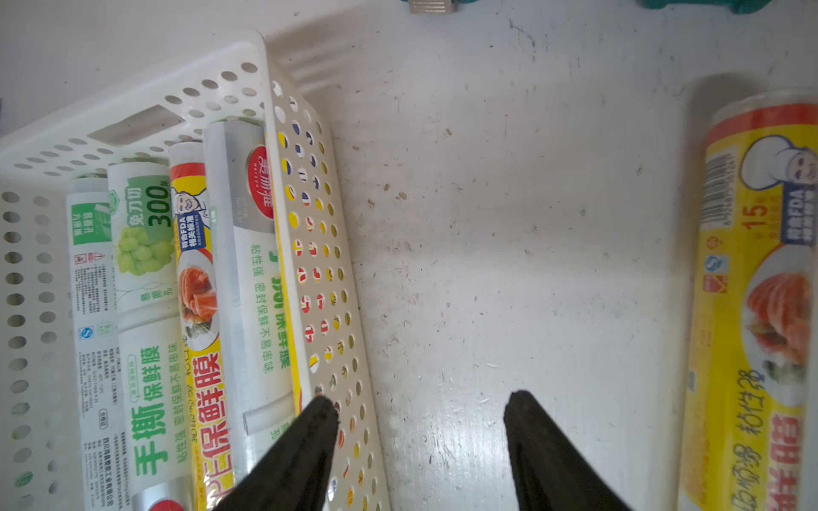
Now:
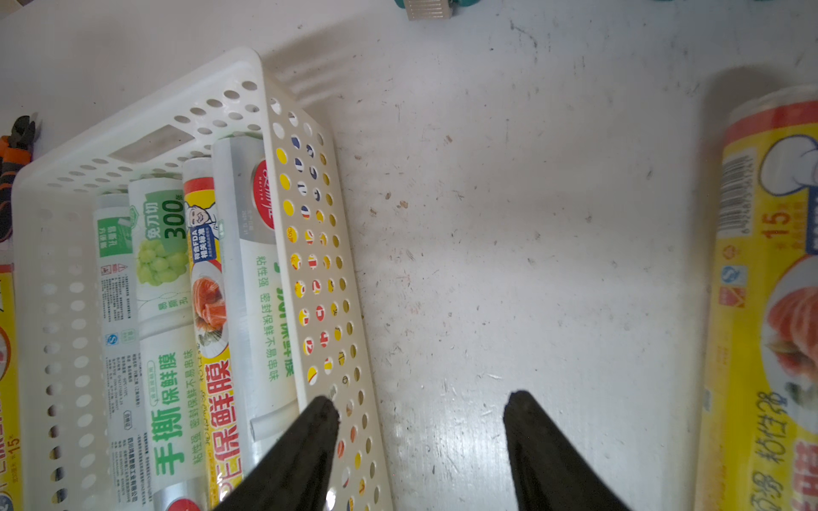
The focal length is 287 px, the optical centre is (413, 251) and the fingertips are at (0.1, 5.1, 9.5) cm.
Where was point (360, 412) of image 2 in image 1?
[358, 403]
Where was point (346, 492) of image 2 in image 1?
[346, 482]
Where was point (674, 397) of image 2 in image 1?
[660, 380]
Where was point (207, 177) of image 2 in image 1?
[197, 162]
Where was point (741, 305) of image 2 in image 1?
[723, 291]
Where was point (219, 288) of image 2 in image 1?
[209, 277]
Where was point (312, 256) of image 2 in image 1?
[312, 244]
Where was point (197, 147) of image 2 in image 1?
[187, 131]
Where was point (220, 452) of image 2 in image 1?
[208, 449]
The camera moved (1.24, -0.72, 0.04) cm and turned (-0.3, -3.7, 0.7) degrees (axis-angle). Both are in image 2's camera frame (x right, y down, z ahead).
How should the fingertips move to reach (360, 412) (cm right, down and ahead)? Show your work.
In image 1: (358, 403)
Lens distortion: small
With the camera's turn undone = (358, 403) rotated by (0.3, 3.7, -0.7) degrees = (379, 400)
Disparity in x = 379 - 360 = 19 px
Pixels from centre = 379 - 413 = -34 px
Depth = (focal length × move right - pixels from centre × move ahead) / disparity = (287 × 1.24 - (-34) × 0.04) / 19 = (355.88 - (-1.36)) / 19 = 357.24 / 19 = 18.8 cm
Right of the camera ≈ -3.5 cm
Down from the camera ≈ 9.9 cm
From the fingertips = (right, down, depth) - fingertips = (-3.5, 9.9, 18.8) - (0.1, 5.1, 9.5) = (-3.6, 4.8, 9.3) cm
Between the fingers? no
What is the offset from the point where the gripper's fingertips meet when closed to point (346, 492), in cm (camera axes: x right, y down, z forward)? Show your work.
In image 1: (346, 482)
Lens distortion: small
With the camera's turn undone = (346, 482) rotated by (0.3, 3.7, -0.7) degrees = (368, 477)
Disparity in x = 368 - 346 = 22 px
Pixels from centre = 368 - 413 = -45 px
Depth = (focal length × move right - pixels from centre × move ahead) / disparity = (287 × 1.24 - (-45) × 0.04) / 22 = (355.88 - (-1.8)) / 22 = 357.68 / 22 = 16.3 cm
Right of the camera ≈ -3.9 cm
Down from the camera ≈ 12.8 cm
From the fingertips = (right, down, depth) - fingertips = (-3.9, 12.8, 16.3) - (0.1, 5.1, 9.5) = (-4.0, 7.7, 6.8) cm
Between the fingers? no
